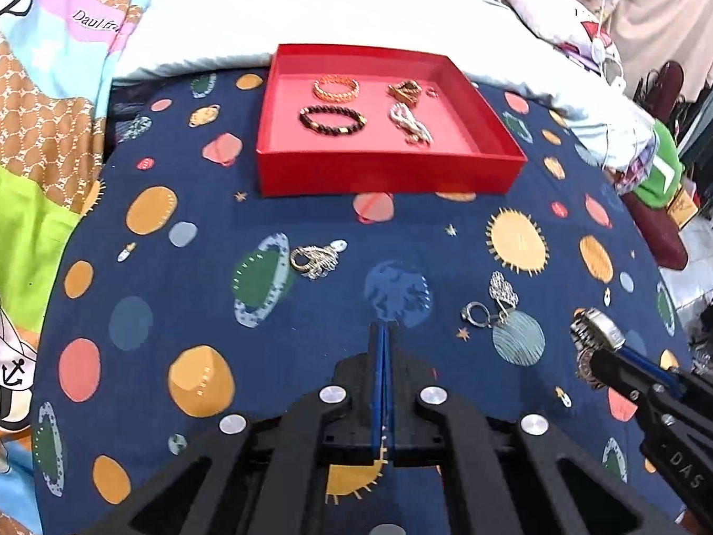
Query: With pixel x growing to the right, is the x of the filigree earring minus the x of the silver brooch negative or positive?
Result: positive
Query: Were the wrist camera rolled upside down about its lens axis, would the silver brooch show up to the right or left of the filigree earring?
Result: right
